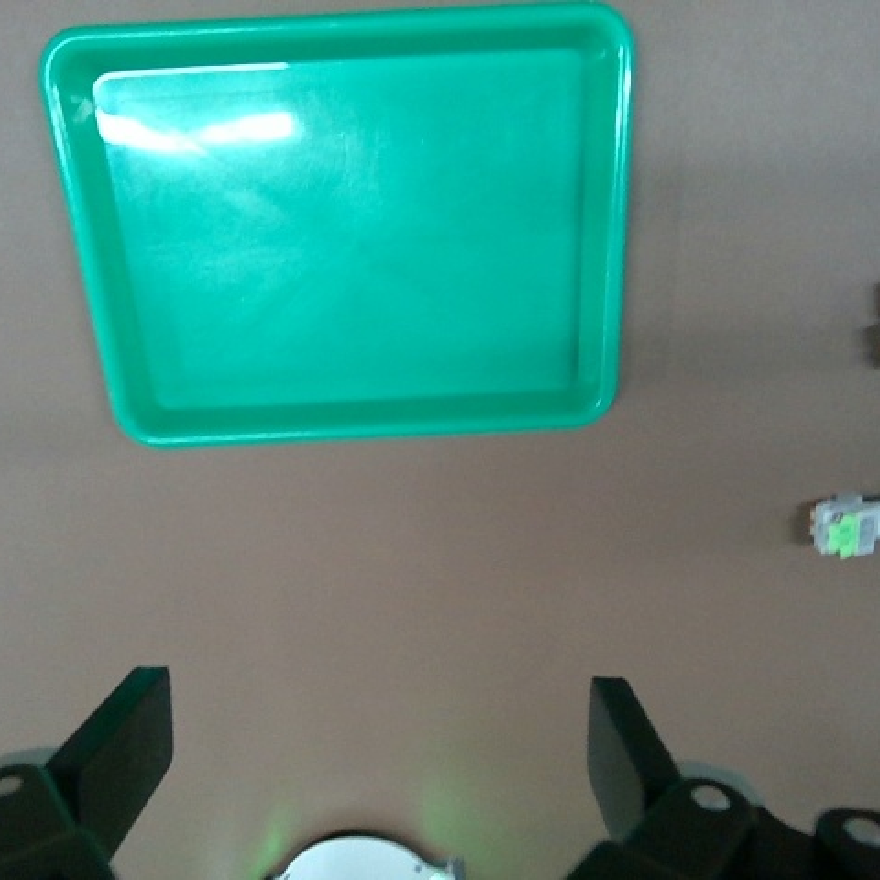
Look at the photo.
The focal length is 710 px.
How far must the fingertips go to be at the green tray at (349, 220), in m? 0.356 m.
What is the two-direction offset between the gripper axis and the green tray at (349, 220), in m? 0.039 m to the left / 0.181 m up.
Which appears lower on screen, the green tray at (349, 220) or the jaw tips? The jaw tips.
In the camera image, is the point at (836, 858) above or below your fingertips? Below.
